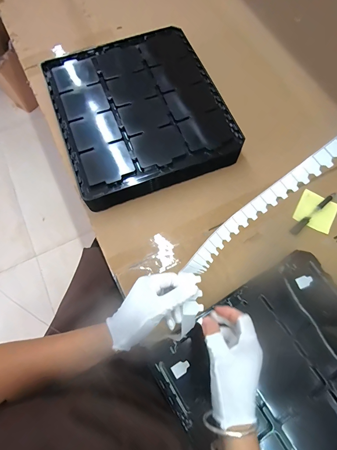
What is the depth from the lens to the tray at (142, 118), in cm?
63.6
